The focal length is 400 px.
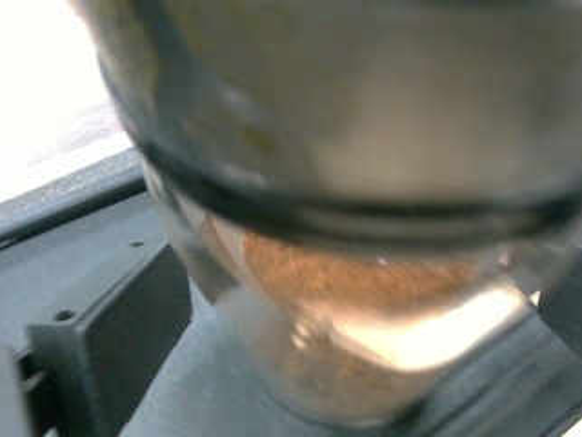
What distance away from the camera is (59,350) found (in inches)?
2.61

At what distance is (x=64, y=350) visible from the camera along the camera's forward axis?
0.217 ft

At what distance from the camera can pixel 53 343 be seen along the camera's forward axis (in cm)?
6.6

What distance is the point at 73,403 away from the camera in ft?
0.223
